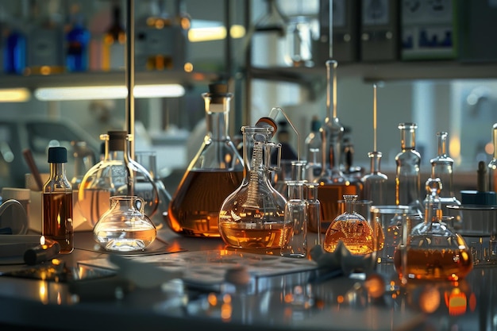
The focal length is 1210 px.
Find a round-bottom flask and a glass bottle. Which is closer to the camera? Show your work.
Round-bottom flask: pixel (254, 198), depth ≈ 166.4 cm
Glass bottle: pixel (333, 155), depth ≈ 193.4 cm
Compare the depths: 166.4 < 193.4
Closer: round-bottom flask
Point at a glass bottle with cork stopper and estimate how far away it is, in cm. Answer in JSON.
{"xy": [58, 202], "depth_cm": 162.4}
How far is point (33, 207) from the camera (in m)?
1.88
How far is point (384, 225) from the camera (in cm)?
161.6
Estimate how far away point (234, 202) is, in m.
1.67
